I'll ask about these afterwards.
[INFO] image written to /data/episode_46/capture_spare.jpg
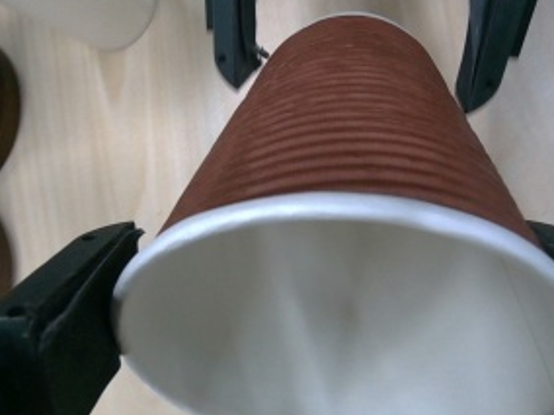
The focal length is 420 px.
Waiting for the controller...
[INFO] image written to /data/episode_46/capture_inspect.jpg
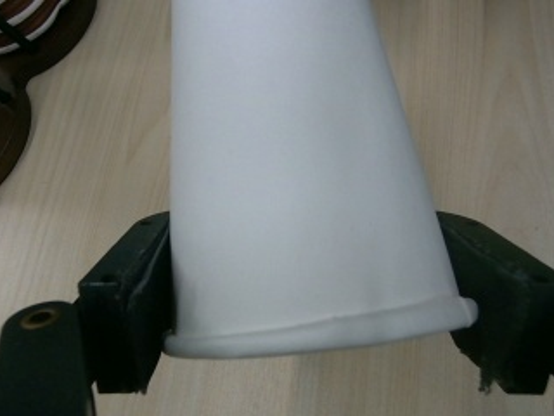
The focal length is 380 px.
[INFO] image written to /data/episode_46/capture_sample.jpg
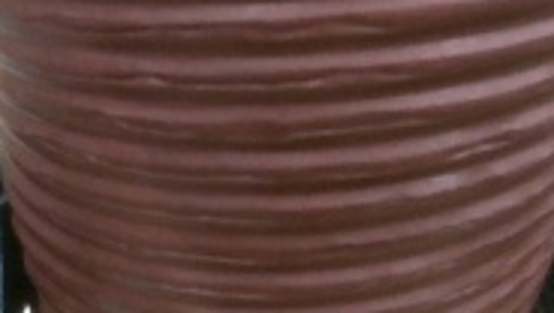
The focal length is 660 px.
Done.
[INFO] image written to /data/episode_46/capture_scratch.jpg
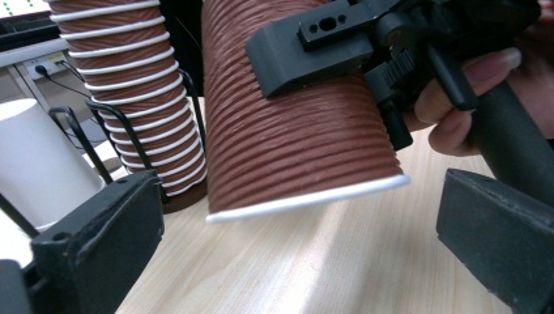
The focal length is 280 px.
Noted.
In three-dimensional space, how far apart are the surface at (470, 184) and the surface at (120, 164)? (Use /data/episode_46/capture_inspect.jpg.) 185 millimeters.
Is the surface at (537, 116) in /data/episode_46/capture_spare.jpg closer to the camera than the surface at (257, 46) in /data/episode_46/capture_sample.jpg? No.
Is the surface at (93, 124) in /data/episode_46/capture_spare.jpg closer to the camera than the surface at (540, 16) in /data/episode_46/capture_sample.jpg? No.
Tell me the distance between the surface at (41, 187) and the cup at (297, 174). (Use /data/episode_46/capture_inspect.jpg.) 214 millimeters.
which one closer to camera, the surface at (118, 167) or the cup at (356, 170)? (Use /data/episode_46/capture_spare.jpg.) The cup at (356, 170).
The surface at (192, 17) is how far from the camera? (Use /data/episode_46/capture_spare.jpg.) 235 millimeters.
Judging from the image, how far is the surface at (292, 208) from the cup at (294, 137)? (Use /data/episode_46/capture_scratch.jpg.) 21 millimeters.
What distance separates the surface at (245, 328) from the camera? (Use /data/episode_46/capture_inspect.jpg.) 67 millimeters.
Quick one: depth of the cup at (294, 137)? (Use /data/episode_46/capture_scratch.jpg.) 85 millimeters.
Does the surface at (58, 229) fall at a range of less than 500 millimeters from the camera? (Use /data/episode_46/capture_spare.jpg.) Yes.
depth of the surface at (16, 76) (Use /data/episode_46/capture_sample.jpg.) 51 millimeters.
